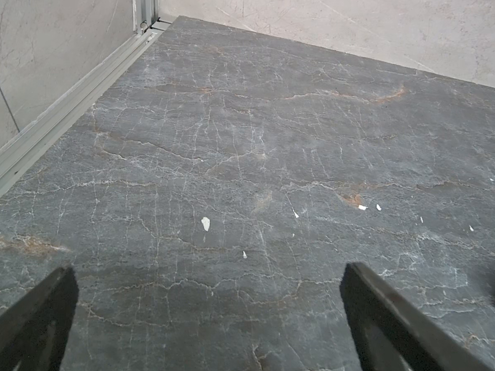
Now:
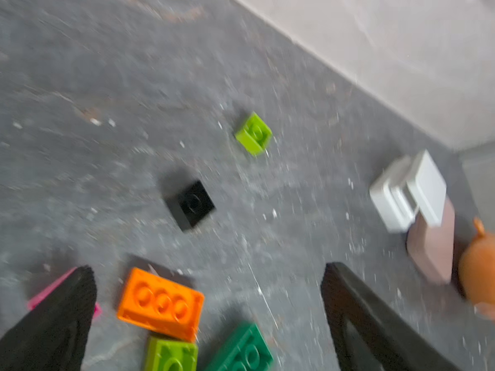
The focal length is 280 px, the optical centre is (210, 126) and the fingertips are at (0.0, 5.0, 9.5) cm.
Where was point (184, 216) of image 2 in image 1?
out of view
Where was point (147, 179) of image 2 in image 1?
[453, 275]
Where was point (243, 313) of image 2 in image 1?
out of view
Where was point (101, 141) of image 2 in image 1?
[377, 228]
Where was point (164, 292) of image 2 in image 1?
out of view
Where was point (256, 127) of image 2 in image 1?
out of view
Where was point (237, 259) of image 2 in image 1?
out of view
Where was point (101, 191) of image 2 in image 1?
[409, 291]
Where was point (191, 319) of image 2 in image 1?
out of view
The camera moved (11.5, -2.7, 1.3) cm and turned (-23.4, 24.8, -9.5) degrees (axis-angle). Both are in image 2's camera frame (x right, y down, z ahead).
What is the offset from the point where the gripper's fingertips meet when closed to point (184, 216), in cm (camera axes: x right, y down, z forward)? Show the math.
Match in image 1: out of view, so can't triangulate
Estimated depth ≈ 24.6 cm
Right of the camera ≈ -2.3 cm
Down from the camera ≈ 7.4 cm
Offset = (right, down, depth) − fingertips = (-2.3, 7.4, 24.6) − (0.0, 5.0, 9.5) = (-2.3, 2.4, 15.1) cm
Between the fingers? no
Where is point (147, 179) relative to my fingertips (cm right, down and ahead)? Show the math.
Match in image 1: (453, 275)
Lens distortion: small
Without the rotation = (453, 275) rotated by (23.4, -24.8, 9.5) degrees = (265, 151)
Disparity in x = 265 − 147 = 118 px
Pixels from centre = 265 − 210 = 55 px
Depth = (focal length × move right − pixels from centre × move ahead) ÷ disparity = (280 × 11.5 − 55 × 1.3) ÷ 118 = (3220 − 71.5) ÷ 118 = 3148.5 ÷ 118 = 26.7 cm
Right of the camera ≈ -6.0 cm
Down from the camera ≈ 4.7 cm
Offset = (right, down, depth) − fingertips = (-6.0, 4.7, 26.7) − (0.0, 5.0, 9.5) = (-6.0, -0.3, 17.2) cm
Between the fingers? no
